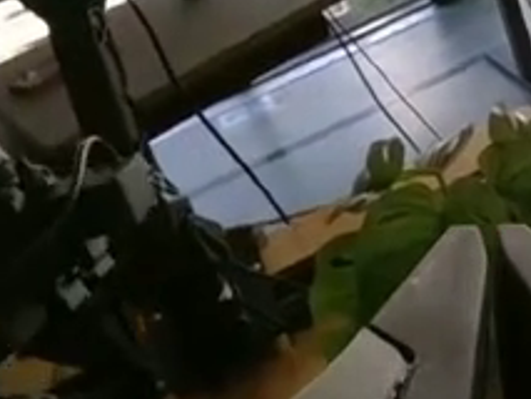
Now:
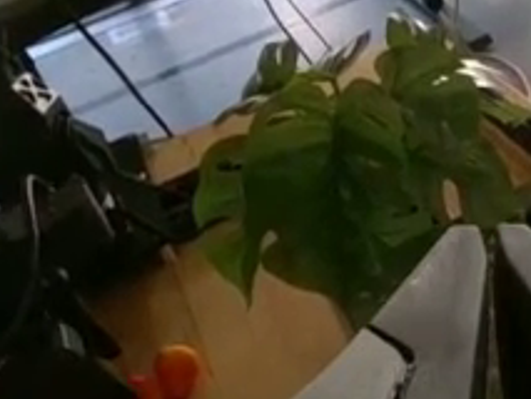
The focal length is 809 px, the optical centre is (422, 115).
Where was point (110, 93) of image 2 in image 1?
[224, 175]
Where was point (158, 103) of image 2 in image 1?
[269, 182]
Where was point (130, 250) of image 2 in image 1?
[247, 338]
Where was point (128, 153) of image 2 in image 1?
[243, 243]
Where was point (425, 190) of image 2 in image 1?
out of view
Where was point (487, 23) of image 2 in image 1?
out of view
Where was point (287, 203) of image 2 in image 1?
hidden
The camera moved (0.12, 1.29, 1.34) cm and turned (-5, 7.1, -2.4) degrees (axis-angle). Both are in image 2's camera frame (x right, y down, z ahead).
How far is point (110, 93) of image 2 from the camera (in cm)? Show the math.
Match in image 1: (224, 175)
Lens distortion: small
With the camera's turn undone = (224, 175) rotated by (5, -7.1, 2.4) degrees = (113, 94)
Shift in x = 113 - 110 = 3 px, too small to triangulate
Depth by eye ≈ 295.2 cm
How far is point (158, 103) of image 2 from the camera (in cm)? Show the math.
Match in image 1: (269, 182)
Lens distortion: small
With the camera's turn undone = (269, 182) rotated by (5, -7.1, 2.4) degrees = (161, 103)
Shift in x = 161 - 158 = 3 px, too small to triangulate
Depth by eye ≈ 280.3 cm
